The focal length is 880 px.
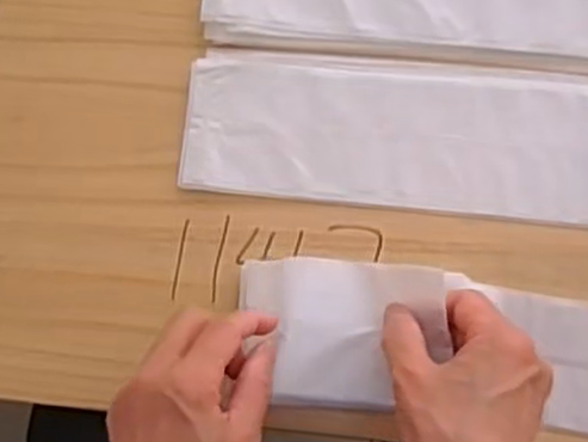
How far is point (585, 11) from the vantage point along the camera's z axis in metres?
0.534

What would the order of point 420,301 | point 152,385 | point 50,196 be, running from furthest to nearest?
point 50,196, point 420,301, point 152,385

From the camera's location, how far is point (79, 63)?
0.524 metres

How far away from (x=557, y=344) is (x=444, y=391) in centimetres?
13.8

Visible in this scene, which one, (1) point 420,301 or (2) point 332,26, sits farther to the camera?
(2) point 332,26

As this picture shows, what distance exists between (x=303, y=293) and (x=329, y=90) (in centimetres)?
12.4

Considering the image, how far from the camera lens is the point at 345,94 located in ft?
1.719

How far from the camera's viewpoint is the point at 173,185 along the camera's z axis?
517 mm

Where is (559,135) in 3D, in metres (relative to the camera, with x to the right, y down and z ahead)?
(0.149, -0.048, 0.530)

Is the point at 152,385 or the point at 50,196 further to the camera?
the point at 50,196

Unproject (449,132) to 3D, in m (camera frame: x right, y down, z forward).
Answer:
(0.087, -0.051, 0.527)

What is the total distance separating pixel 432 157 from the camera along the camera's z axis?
525 millimetres

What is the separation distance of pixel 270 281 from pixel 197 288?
4.9 cm

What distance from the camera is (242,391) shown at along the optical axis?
44.6 centimetres

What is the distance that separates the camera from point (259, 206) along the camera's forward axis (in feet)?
1.701

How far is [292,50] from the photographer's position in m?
0.522

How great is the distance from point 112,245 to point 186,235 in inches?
1.75

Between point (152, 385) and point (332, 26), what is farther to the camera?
point (332, 26)

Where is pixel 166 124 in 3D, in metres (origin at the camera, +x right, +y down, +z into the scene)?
(-0.077, -0.057, 0.519)

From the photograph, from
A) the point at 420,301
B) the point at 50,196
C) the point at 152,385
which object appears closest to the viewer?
the point at 152,385

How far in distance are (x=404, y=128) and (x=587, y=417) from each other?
0.191 m

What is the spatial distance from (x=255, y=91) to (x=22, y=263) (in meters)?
0.172

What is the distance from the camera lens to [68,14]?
0.526m
